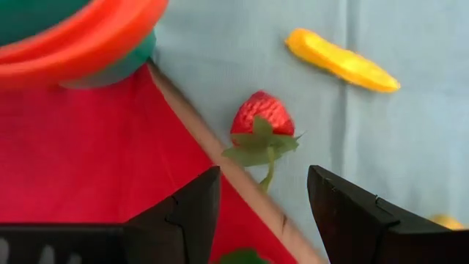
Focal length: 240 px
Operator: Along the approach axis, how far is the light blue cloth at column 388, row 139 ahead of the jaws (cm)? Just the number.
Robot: 3.3
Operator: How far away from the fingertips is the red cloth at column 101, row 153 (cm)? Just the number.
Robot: 8.5
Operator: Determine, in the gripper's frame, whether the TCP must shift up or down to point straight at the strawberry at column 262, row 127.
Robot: up
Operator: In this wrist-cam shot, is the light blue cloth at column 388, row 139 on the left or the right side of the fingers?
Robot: right
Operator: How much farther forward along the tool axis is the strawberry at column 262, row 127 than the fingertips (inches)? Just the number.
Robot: 0.2
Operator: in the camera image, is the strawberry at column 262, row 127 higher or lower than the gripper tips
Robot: higher
